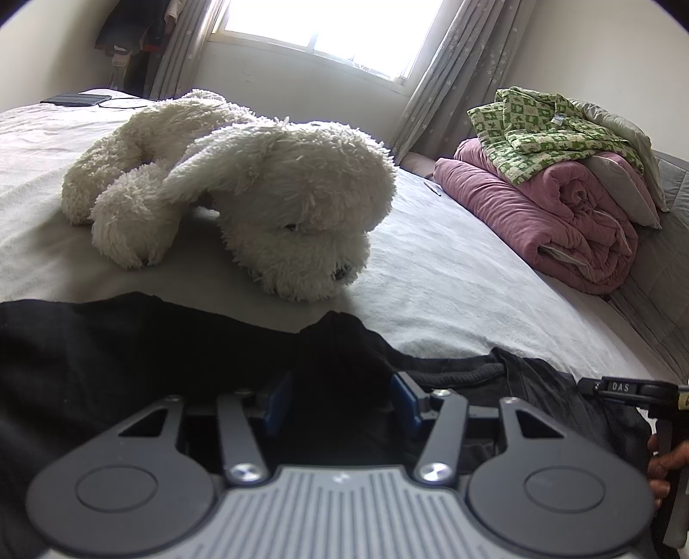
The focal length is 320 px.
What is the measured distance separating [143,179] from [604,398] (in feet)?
1.418

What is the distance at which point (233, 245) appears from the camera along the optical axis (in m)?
0.196

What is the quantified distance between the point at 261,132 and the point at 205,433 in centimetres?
15.6

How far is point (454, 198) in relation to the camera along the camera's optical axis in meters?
0.964

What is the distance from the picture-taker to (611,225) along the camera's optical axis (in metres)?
0.629

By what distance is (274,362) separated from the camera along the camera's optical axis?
0.507ft

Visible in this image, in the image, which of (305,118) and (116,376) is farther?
(305,118)

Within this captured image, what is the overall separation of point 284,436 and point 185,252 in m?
0.147

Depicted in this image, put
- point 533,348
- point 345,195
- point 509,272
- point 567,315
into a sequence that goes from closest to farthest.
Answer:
point 345,195
point 533,348
point 567,315
point 509,272

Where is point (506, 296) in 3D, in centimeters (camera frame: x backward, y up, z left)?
(-38.8, 0.9, -22.1)

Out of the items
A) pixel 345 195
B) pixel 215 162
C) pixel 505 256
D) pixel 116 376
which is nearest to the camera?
pixel 116 376

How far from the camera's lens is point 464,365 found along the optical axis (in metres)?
0.212

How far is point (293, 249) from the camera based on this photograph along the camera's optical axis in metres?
0.196

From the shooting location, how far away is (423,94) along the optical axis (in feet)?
5.606

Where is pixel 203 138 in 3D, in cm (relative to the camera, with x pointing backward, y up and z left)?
(-18.0, 10.9, 9.1)

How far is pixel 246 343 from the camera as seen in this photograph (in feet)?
0.516

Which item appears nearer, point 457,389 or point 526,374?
point 457,389

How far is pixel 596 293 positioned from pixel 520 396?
0.828 metres

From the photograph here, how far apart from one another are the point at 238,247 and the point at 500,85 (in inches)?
97.30

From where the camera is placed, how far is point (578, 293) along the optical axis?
69.2cm

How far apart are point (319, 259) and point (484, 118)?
945 millimetres

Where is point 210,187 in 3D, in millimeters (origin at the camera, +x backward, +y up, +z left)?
(-154, 62, 69)

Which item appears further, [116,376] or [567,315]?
[567,315]
